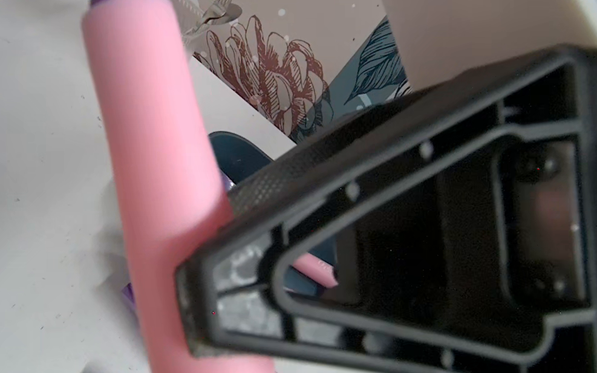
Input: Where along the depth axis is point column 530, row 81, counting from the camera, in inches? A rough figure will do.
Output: 3 inches
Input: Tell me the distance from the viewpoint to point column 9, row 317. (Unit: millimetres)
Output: 265 millimetres
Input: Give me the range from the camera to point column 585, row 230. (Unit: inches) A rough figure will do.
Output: 3 inches
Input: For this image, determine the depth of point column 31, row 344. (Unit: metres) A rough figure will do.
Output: 0.26 metres
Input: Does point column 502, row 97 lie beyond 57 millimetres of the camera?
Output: Yes
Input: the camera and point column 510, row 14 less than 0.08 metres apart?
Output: No
